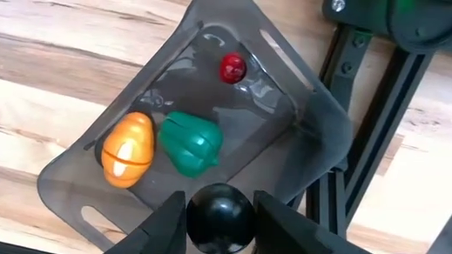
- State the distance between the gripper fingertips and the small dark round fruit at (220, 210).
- approx. 1.7 centimetres
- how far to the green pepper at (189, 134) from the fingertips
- approx. 12.5 centimetres
